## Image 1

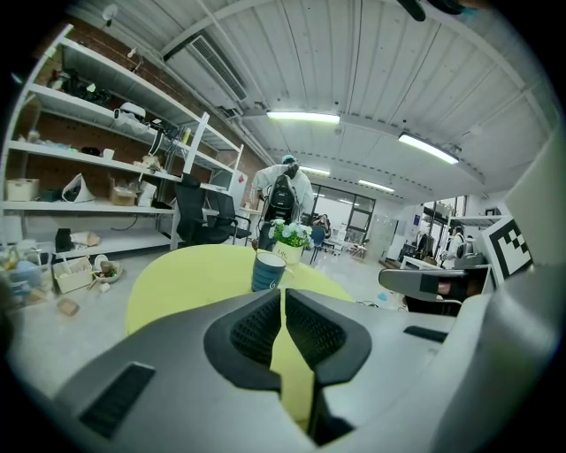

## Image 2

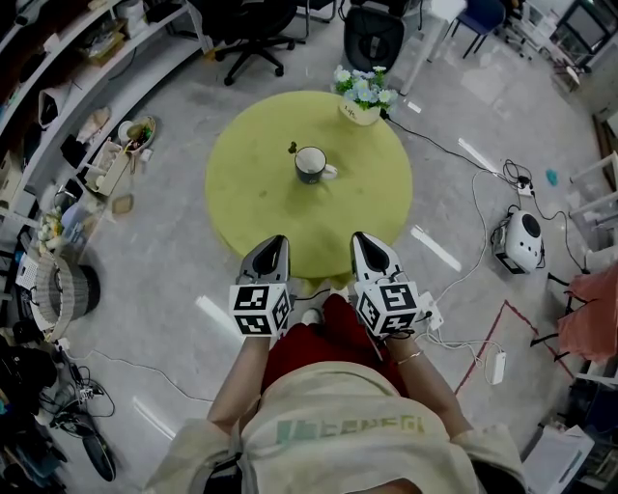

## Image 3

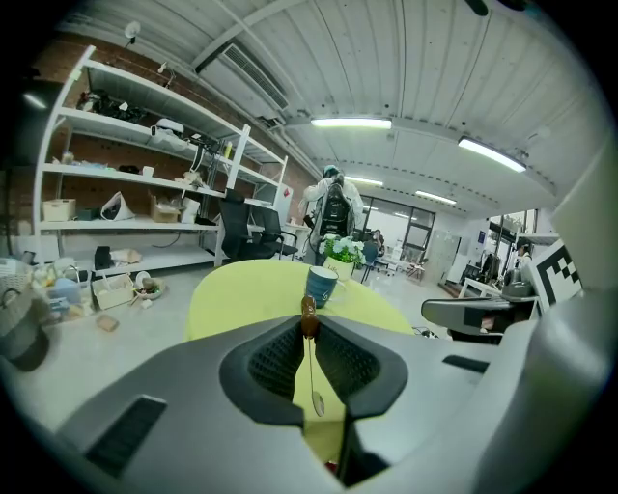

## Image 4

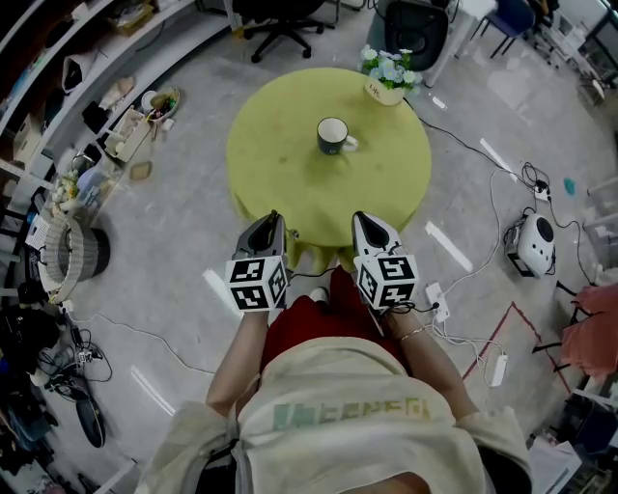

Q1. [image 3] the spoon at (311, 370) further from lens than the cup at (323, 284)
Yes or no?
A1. no

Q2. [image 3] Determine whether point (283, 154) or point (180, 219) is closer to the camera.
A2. Point (180, 219) is nearer the lens.

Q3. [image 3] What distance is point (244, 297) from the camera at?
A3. Estimated at 0.34 m.

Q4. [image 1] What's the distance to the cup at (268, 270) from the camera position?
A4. Around 0.30 m.

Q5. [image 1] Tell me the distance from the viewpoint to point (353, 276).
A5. About 2.97 m.

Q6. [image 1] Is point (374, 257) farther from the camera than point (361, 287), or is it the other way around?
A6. It would be point (374, 257).

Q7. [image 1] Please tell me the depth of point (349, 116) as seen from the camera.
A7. I'd say 1.92 m.

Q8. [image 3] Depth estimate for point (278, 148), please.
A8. Roughly 3.16 m from the viewpoint.

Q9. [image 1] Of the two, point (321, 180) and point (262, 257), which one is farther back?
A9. Point (321, 180) sits farther back.

